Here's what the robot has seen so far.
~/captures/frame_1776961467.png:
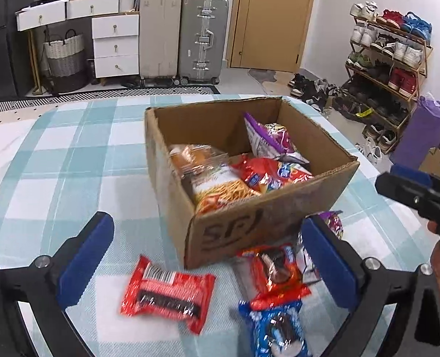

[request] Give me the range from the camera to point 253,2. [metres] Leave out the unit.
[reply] 1.99
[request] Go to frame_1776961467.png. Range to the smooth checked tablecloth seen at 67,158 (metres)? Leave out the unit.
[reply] 0.35
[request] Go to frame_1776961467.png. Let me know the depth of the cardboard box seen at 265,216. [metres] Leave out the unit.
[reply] 0.23
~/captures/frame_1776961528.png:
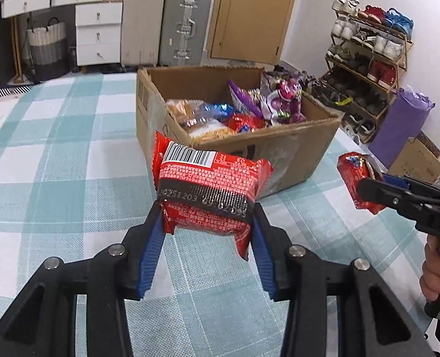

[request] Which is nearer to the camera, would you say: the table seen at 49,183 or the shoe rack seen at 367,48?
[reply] table
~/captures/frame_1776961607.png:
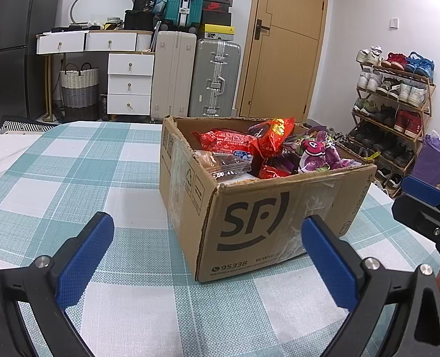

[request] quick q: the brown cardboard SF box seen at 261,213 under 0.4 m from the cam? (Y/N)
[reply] Y.
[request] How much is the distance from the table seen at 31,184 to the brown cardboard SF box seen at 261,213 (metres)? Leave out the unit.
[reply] 0.35
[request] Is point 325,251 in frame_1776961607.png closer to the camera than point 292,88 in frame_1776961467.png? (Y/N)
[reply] Y.
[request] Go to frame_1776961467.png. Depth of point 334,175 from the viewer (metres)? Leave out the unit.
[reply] 0.24
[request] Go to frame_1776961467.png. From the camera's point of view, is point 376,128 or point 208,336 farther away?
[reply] point 376,128
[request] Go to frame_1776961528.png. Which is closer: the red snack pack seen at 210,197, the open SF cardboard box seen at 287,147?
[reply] red snack pack
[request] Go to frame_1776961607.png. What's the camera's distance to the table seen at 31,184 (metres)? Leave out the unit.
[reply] 0.27
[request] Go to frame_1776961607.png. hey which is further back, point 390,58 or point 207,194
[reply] point 390,58
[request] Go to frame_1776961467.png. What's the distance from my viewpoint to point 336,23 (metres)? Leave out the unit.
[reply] 2.05
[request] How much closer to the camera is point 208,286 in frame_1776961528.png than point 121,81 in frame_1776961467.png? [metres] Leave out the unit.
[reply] 1.61
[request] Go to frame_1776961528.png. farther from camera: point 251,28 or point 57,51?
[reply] point 251,28
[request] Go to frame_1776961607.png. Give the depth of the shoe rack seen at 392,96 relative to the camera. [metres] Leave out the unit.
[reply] 1.53
